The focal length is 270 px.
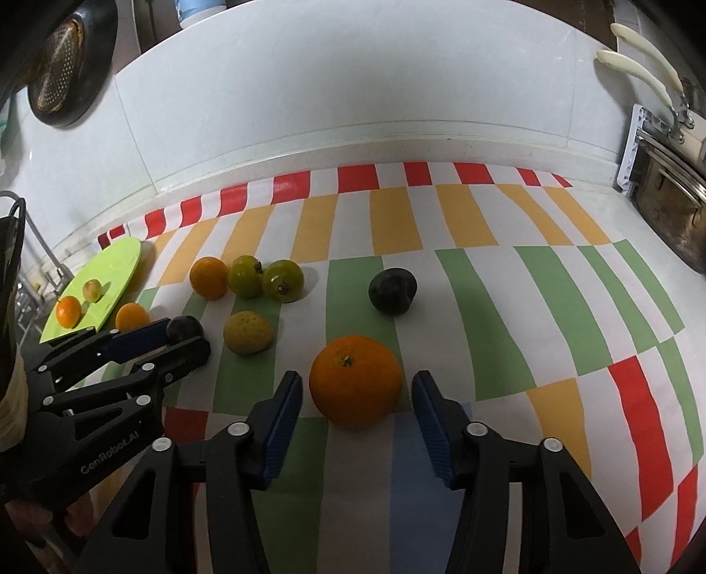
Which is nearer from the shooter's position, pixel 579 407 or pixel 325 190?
pixel 579 407

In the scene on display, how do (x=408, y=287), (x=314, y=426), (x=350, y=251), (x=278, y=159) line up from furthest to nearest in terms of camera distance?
(x=278, y=159) → (x=350, y=251) → (x=408, y=287) → (x=314, y=426)

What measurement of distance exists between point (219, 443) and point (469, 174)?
0.323 meters

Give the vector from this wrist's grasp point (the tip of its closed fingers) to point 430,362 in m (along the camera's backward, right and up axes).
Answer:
(-0.010, 0.038, 0.005)

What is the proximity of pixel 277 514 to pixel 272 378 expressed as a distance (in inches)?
2.95

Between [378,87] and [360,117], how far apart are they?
1.69 inches

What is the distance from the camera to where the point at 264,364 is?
14.9 centimetres

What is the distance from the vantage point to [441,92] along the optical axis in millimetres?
228

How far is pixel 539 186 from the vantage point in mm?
252

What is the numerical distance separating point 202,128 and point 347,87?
0.176 meters

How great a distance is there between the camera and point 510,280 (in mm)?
169

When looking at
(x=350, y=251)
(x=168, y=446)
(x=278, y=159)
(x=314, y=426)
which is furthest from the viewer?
(x=278, y=159)

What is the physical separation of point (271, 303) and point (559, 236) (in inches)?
10.01

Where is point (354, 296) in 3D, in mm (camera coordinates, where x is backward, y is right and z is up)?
(-176, -1, 5)

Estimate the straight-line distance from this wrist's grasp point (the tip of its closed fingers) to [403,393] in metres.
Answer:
0.024

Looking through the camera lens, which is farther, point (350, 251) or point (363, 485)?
point (350, 251)

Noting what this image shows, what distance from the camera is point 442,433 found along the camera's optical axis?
2.99 inches

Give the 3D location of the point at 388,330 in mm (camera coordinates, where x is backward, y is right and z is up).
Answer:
(-156, 18, -16)

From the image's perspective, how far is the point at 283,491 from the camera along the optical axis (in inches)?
4.00

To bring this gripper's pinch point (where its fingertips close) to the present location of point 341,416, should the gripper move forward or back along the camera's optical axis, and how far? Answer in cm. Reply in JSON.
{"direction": "back", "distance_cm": 2.3}

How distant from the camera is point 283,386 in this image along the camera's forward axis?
10.5 centimetres

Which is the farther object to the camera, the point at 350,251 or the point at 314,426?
the point at 350,251

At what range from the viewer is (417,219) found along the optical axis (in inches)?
8.86

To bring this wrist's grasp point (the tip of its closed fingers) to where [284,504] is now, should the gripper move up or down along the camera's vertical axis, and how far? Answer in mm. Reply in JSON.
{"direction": "down", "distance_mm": 56}

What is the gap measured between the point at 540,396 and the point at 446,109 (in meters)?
0.302

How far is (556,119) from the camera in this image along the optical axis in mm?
229

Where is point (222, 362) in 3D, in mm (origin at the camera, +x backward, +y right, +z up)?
(-152, -84, -36)
